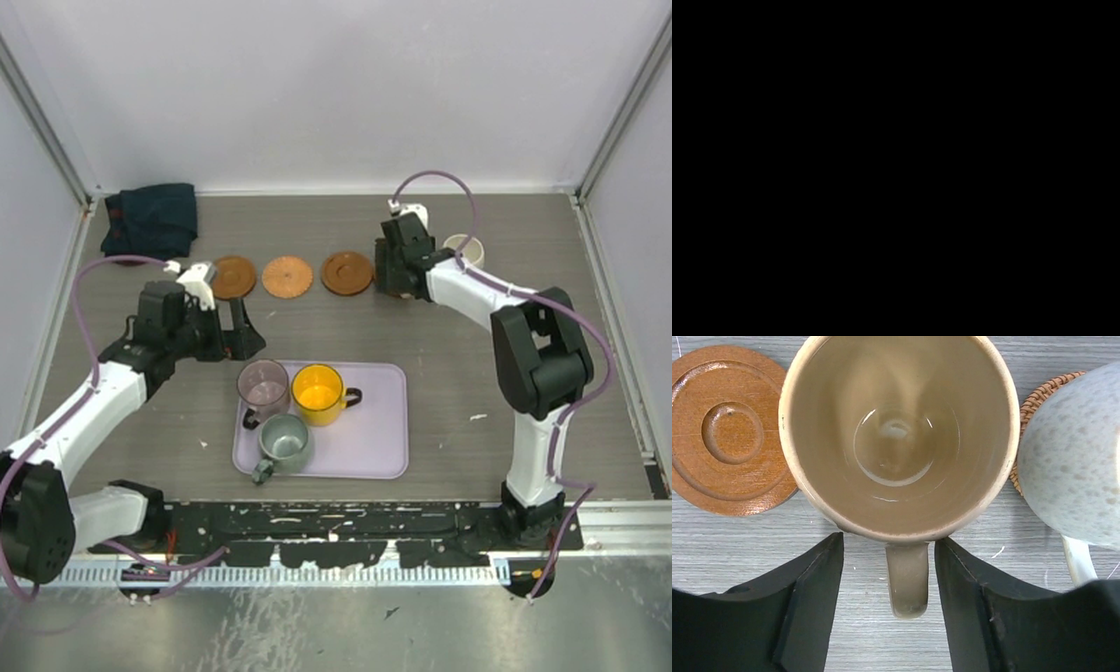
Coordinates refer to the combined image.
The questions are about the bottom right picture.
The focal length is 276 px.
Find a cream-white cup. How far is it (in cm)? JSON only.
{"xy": [1071, 470], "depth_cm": 12.0}
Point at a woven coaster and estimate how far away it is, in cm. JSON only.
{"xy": [1029, 406], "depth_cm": 18.4}
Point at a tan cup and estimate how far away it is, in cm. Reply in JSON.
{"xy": [899, 434], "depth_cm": 16.8}
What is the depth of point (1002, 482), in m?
0.101
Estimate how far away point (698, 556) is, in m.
0.199
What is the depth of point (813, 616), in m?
0.096
